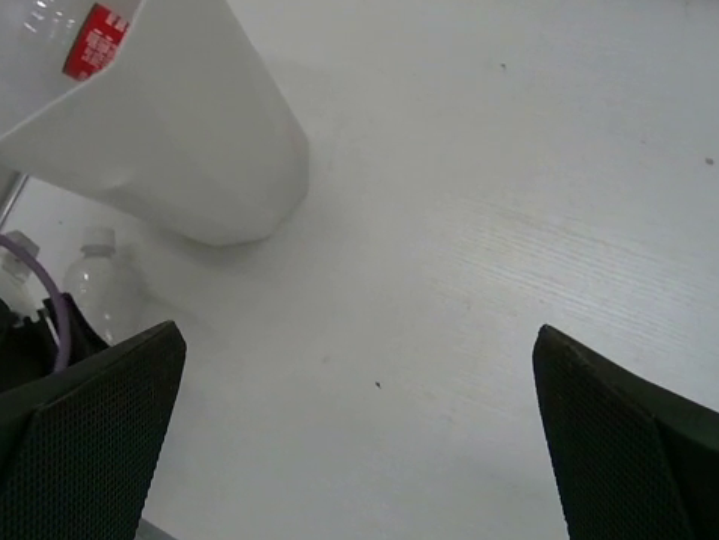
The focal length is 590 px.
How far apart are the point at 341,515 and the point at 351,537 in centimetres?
2.0

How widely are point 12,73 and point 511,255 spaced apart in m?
0.43

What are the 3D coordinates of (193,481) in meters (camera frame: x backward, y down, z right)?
(-0.553, 0.198, -0.154)

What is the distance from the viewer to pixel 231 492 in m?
0.54

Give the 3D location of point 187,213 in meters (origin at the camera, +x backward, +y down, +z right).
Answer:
(-0.494, -0.047, -0.142)

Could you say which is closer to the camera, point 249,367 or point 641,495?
point 641,495

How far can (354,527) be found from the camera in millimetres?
497

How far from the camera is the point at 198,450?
0.56m

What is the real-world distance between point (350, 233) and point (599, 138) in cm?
24.3

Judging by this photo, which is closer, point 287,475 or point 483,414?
point 483,414

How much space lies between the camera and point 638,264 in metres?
0.48

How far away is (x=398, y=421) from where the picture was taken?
509 mm

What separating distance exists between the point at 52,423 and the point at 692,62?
22.67 inches

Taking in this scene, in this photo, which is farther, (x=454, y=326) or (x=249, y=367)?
(x=249, y=367)

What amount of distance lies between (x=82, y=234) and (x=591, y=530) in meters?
0.68

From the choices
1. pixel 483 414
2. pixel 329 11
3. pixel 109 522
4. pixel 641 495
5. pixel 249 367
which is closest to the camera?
pixel 641 495

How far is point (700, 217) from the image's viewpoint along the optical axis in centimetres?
47.3

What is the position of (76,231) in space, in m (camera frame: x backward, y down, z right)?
(-0.681, -0.044, -0.323)

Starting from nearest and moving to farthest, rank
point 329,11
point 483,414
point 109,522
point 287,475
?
point 109,522, point 483,414, point 287,475, point 329,11

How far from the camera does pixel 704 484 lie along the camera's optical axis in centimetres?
7.1

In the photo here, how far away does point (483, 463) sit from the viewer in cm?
47.7

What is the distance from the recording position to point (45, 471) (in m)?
0.09

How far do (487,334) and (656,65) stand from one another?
0.28m
